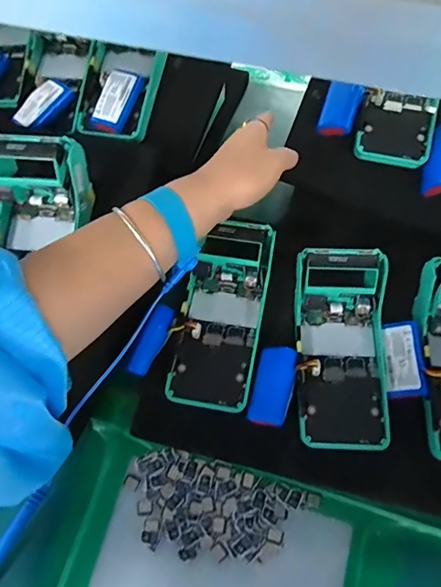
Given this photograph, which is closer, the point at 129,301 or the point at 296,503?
the point at 129,301

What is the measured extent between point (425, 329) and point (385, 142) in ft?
0.643

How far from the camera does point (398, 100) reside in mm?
450

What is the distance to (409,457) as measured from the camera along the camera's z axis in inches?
15.19

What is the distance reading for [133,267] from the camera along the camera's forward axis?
12.34 inches

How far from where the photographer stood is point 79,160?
0.370 metres

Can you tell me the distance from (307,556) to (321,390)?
0.442ft

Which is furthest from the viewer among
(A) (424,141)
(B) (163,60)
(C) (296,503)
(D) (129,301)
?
(B) (163,60)

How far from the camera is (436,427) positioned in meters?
0.345

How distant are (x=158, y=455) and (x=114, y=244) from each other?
201 millimetres

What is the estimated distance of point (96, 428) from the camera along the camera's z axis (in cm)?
40.3

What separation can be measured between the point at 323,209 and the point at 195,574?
0.382 m

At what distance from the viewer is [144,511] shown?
36.8 centimetres

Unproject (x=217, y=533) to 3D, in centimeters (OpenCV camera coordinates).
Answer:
(-0.2, 20.2, 35.5)

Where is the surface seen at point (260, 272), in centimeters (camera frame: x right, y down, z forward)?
(3.7, -1.9, 40.2)

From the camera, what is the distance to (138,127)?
468 mm

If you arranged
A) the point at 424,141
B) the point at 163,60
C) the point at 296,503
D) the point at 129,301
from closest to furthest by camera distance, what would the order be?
1. the point at 129,301
2. the point at 296,503
3. the point at 424,141
4. the point at 163,60

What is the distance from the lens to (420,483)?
38.6 centimetres

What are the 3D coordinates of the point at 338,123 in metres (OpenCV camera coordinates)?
(0.120, -0.172, 0.434)

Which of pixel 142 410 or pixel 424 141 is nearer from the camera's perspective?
pixel 142 410

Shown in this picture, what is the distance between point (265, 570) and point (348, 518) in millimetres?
81

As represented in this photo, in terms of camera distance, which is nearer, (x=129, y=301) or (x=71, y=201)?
(x=129, y=301)
